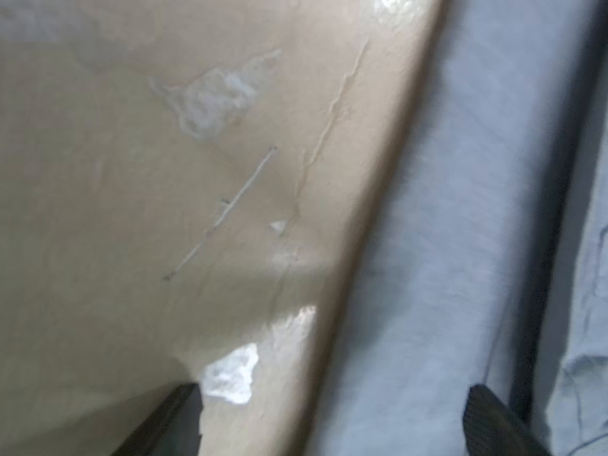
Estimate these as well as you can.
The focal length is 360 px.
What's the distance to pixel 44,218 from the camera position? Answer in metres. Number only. 0.079
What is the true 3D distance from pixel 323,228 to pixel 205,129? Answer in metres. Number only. 0.041
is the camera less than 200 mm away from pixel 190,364 yes
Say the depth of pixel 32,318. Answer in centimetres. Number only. 8.3
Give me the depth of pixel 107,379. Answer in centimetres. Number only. 9.3
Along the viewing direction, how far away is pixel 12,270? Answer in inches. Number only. 3.1
